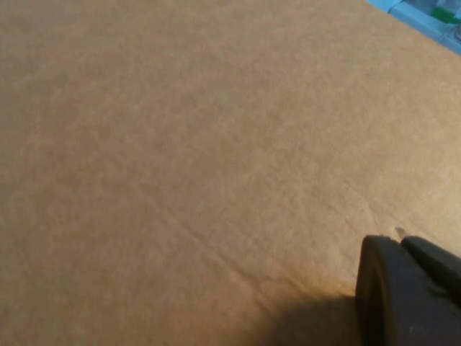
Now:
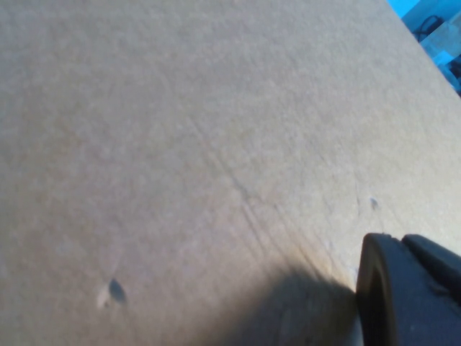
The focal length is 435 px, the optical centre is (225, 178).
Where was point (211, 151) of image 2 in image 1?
[210, 251]
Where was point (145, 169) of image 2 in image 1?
[149, 299]
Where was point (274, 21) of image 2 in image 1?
[247, 86]
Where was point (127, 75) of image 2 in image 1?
[114, 212]
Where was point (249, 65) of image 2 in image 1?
[231, 144]
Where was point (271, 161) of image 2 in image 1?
[275, 234]
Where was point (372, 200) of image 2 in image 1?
[396, 229]
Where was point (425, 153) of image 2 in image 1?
[448, 150]
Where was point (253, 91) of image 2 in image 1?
[241, 169]
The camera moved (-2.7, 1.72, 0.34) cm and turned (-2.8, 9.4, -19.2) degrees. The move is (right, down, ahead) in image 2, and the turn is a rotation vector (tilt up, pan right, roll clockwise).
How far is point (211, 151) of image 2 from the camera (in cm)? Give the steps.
Same point in image 1: (210, 251)
Lens distortion: small
With the camera's turn undone = (210, 251) rotated by (2.8, -9.4, 19.2) degrees = (119, 210)
Disparity in x = 119 - 211 = -92 px
Pixels from centre = 119 - 225 = -106 px
Depth = (focal length * move right - pixels from centre * move ahead) / disparity = (435 * (-2.7) - (-106) * 0.34) / (-92) = (-1174.5 - (-36.04)) / (-92) = -1138.46 / (-92) = 12.4 cm
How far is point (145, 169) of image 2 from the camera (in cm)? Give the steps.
Same point in image 1: (149, 299)
Lens distortion: small
With the camera's turn undone = (149, 299) rotated by (2.8, -9.4, 19.2) degrees = (41, 237)
Disparity in x = 41 - 145 = -104 px
Pixels from centre = 41 - 225 = -184 px
Depth = (focal length * move right - pixels from centre * move ahead) / disparity = (435 * (-2.7) - (-184) * 0.34) / (-104) = (-1174.5 - (-62.56)) / (-104) = -1111.94 / (-104) = 10.7 cm
